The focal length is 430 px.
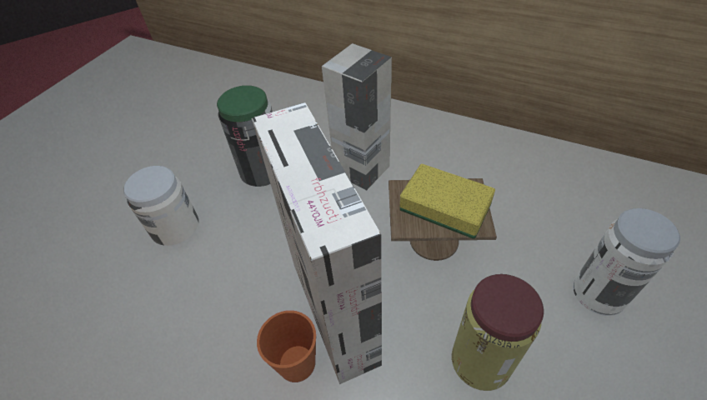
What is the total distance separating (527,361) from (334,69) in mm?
438

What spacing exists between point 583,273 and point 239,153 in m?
0.508

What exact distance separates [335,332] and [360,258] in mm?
112

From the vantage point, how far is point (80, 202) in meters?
0.725

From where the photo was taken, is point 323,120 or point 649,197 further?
point 323,120

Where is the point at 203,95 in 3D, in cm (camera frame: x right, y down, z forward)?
(-31.6, -22.1, 91.0)

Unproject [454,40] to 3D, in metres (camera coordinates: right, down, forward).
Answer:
(0.186, -0.293, 0.792)

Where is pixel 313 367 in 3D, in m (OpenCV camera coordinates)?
(-0.048, 0.197, 0.509)

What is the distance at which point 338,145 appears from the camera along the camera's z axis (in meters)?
0.675

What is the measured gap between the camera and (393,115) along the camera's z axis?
32.82 inches

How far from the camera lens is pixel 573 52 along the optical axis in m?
0.715

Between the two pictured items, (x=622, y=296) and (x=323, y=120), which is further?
(x=323, y=120)

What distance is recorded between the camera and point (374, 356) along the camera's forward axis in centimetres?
49.0

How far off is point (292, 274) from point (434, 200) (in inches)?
8.96

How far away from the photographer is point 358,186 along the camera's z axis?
2.349 ft

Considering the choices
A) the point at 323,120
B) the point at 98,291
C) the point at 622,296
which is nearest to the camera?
the point at 622,296

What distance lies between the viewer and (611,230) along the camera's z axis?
1.576ft

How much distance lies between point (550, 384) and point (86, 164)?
82.0 centimetres

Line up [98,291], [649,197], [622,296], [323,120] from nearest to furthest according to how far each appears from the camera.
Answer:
[622,296], [98,291], [649,197], [323,120]

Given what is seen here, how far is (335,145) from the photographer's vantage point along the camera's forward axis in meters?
0.680

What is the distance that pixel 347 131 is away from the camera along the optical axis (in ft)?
2.091

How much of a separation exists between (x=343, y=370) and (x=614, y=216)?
1.537ft

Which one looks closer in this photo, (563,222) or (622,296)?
(622,296)
